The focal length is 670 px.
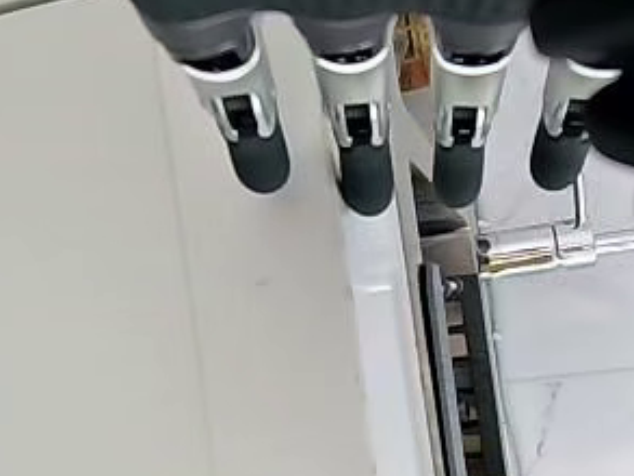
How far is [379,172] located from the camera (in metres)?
0.177

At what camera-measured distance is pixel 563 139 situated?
0.472ft

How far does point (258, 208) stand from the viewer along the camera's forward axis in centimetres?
20.7

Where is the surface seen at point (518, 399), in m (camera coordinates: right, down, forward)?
(0.228, 0.184, 0.737)

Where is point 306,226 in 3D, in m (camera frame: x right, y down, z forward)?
(-0.003, -0.003, 0.200)

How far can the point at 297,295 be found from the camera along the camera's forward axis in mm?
202

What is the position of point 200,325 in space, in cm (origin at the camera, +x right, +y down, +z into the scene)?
(-3.5, 2.7, 21.7)

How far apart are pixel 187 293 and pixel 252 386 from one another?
0.037 metres

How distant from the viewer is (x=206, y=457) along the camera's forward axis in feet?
0.702

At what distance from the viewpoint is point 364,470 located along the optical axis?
0.188 meters

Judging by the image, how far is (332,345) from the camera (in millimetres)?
196

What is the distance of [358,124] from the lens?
0.162 meters

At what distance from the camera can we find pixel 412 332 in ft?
0.717

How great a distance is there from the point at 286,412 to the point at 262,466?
1.7 centimetres

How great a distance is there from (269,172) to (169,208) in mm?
61
